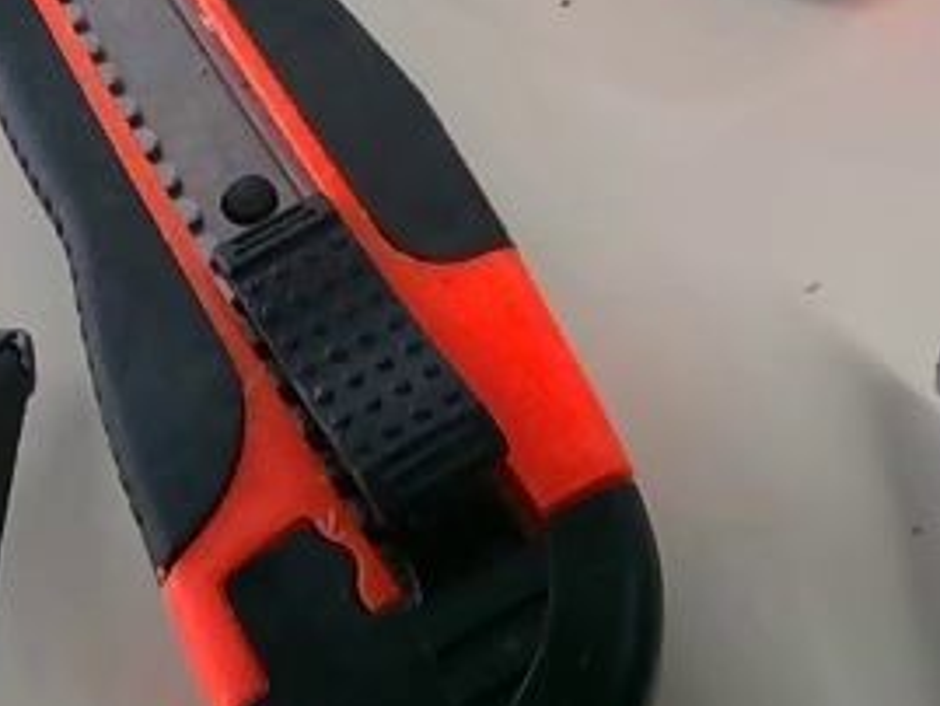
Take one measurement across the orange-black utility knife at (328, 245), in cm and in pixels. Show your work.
Actual size ≈ 3.3 cm
Edge pixels: (88, 341), (478, 186)
Apparent size = sqrt((478 - 88)^2 + (341 - 186)^2) = 420 px
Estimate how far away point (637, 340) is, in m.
0.119
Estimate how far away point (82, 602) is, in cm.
11.1
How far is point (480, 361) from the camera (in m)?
0.100
